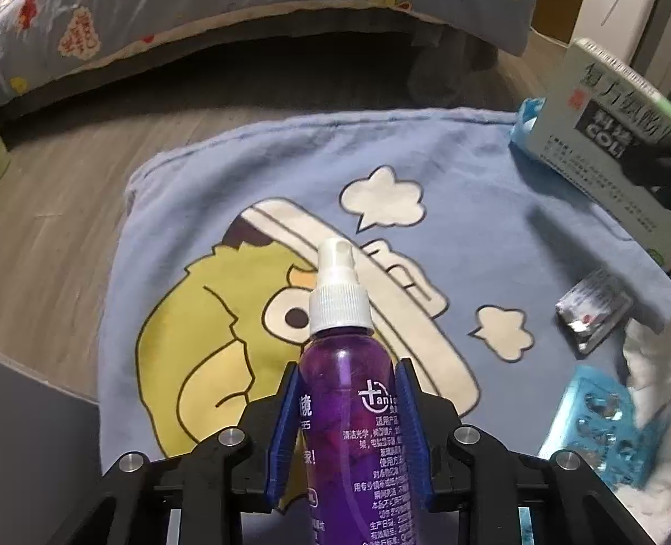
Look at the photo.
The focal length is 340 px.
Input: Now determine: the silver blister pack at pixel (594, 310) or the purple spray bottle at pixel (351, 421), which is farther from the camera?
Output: silver blister pack
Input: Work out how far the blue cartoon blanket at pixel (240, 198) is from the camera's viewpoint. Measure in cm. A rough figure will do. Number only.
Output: 18
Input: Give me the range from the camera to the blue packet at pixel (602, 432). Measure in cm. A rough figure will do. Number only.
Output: 11
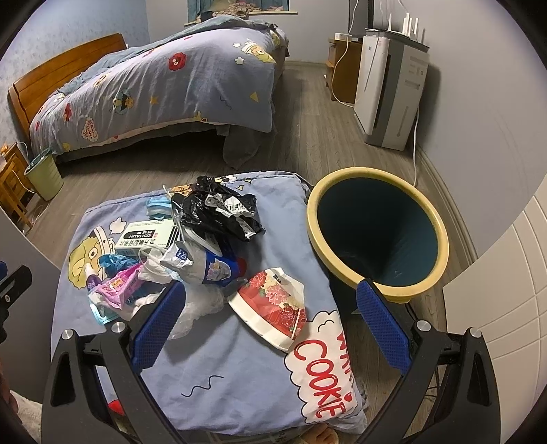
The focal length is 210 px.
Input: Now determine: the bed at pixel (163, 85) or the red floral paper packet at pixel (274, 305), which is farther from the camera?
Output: bed
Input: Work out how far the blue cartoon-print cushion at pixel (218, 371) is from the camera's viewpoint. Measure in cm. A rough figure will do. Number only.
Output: 20
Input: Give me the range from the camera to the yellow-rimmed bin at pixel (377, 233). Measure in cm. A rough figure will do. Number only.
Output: 46
